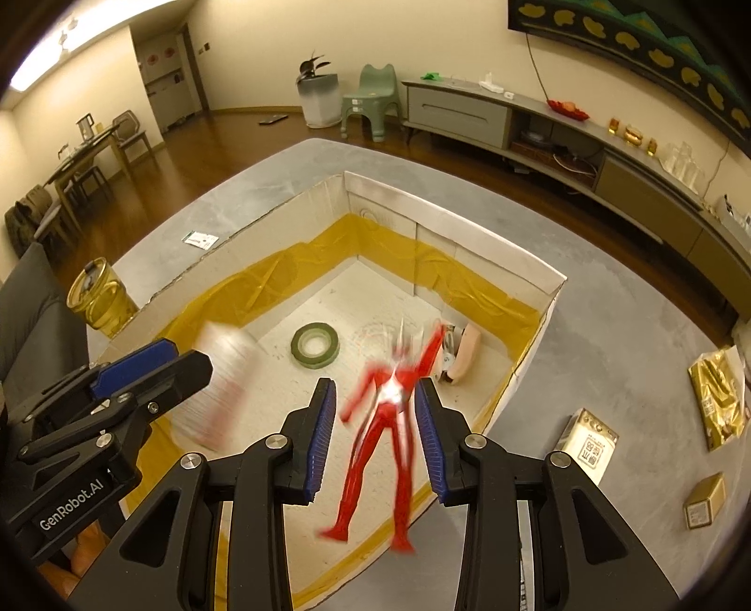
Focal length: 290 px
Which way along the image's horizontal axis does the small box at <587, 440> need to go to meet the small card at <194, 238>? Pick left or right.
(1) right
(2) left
(2)
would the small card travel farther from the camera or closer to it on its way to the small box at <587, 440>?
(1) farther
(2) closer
(2)
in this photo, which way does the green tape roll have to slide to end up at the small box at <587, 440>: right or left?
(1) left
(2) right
(2)
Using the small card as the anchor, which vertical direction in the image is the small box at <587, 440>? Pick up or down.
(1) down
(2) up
(1)
